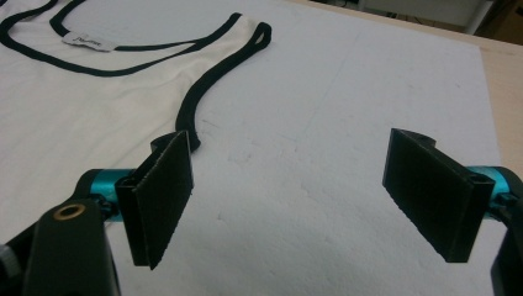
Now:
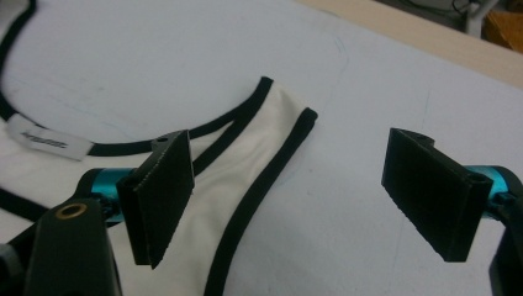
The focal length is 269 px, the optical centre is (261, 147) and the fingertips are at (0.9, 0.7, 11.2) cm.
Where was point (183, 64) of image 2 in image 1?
[180, 13]
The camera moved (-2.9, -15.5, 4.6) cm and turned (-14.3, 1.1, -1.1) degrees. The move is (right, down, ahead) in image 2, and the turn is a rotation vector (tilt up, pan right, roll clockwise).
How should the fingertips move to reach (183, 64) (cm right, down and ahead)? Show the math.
Same point in image 1: (180, 13)
Lens distortion: small
Corrected for the turn = (180, 13) rotated by (14.3, -1.1, 1.1) degrees = (163, -88)
Disparity in y = -88 - 64 = -152 px
Pixels from centre = -88 - 147 = -235 px
Depth = (focal length * move down - pixels from centre * move ahead) / disparity = (269 * (-15.5) - (-235) * 4.6) / (-152) = (-4169.5 - (-1081)) / (-152) = -3088.5 / (-152) = 20.3 cm
Right of the camera = (x - centre x) * depth / focal length = (183 - 261) * 20.3 / 269 = -5.9 cm
Down from the camera = (y - centre y) * depth / focal length = (64 - 147) * 20.3 / 269 = -6.3 cm
From the fingertips = (right, down, depth) - fingertips = (-5.9, -6.3, 20.3) - (0.9, 0.7, 11.2) = (-6.8, -7.0, 9.1) cm
Between the fingers? no
